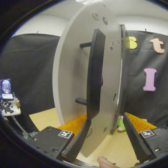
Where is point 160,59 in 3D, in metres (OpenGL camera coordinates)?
(0.869, 0.367, -0.524)

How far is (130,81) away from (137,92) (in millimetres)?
187

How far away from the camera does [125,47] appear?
1.099ft

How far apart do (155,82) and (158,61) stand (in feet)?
1.021

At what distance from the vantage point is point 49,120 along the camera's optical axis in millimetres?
695

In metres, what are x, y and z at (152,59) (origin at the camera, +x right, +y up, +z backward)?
(0.785, 0.363, -0.589)

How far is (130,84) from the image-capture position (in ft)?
2.621

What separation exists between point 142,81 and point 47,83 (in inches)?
51.70

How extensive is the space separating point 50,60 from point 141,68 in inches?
51.35

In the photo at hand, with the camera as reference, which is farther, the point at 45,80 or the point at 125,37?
the point at 45,80

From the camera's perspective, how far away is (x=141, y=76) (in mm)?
706

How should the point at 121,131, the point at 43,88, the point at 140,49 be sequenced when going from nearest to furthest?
1. the point at 121,131
2. the point at 140,49
3. the point at 43,88

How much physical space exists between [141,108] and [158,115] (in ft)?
1.041

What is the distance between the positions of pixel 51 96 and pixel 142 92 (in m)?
1.295

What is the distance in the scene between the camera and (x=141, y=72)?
70.3cm

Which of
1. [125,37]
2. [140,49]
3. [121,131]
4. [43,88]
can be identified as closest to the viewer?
[125,37]

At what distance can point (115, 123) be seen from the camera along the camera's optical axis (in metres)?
0.405

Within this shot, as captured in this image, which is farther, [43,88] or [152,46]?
[43,88]

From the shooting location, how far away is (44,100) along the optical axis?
1.071 meters

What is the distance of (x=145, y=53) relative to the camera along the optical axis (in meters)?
0.642

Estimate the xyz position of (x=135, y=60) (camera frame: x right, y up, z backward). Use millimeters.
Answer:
(597, 344, -736)

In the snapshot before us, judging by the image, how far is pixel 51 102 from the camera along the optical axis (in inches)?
44.27
